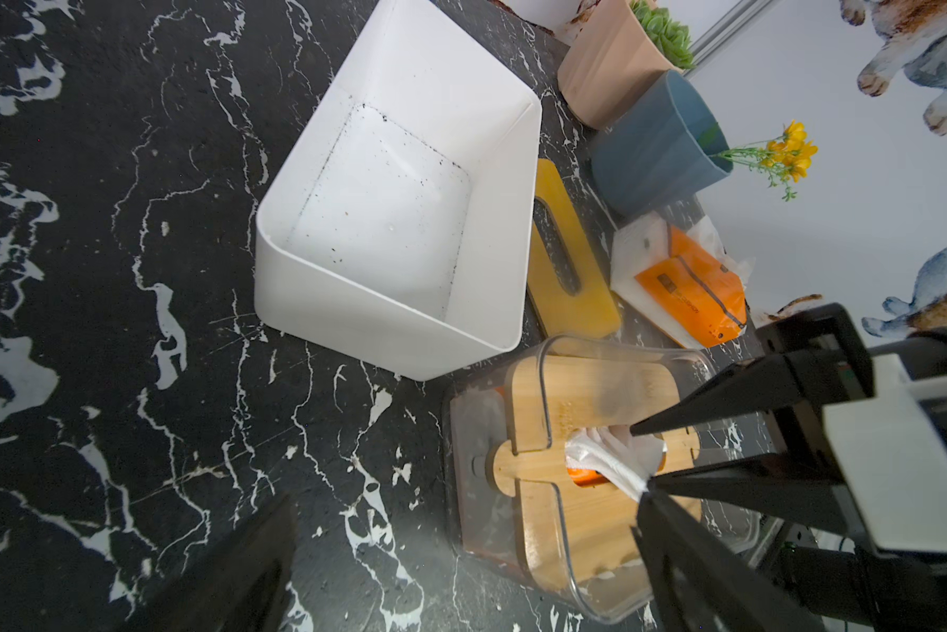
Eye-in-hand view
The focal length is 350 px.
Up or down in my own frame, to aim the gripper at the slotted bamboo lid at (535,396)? Down.
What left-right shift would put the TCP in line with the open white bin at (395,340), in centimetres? 4.1cm to the left.
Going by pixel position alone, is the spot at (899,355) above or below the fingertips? Above.
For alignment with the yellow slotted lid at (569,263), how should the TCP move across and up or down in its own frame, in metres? 0.107m to the right / 0.044m down.
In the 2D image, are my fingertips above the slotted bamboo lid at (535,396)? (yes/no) No.
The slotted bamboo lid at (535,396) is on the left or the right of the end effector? Right.
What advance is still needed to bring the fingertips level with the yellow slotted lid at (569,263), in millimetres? Approx. 305mm.
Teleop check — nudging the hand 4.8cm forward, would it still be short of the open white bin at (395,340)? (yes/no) Yes.
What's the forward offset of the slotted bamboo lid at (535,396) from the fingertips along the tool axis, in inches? Approx. 3.4in.
